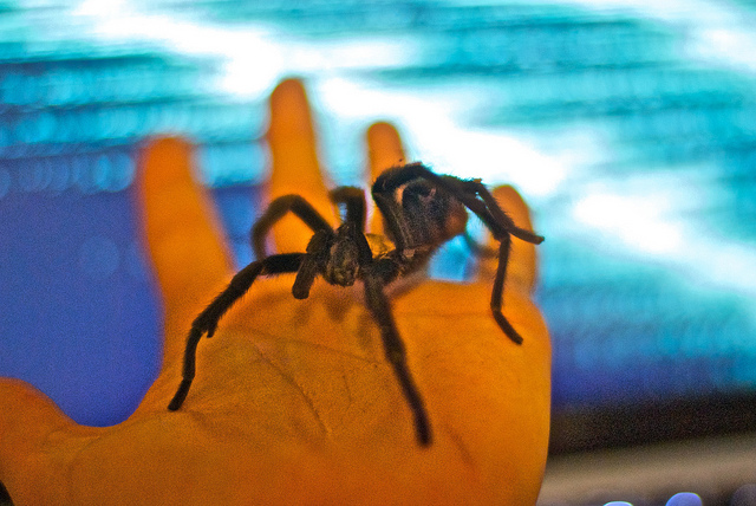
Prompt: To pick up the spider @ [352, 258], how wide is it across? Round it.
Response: 3 inches or so.

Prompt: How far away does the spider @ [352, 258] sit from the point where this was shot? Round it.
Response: 5 inches or so.

